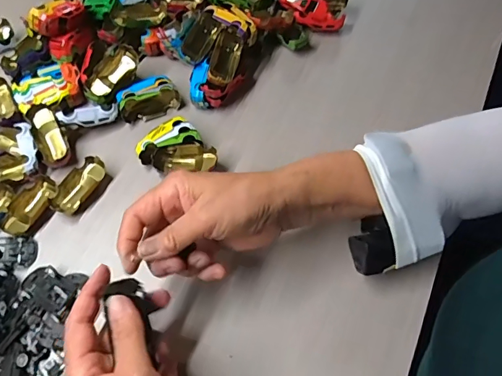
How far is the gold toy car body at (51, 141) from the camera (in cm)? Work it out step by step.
Edge pixels: (37, 108), (62, 167)
Actual span ≈ 6.7 cm
Span in the image = √((62 - 37)² + (167 - 108)²) = 64 px
Focal length ≈ 430 px
Depth = focal length · actual span / span in the image = 430 · 6.7 / 64 = 45.0 cm
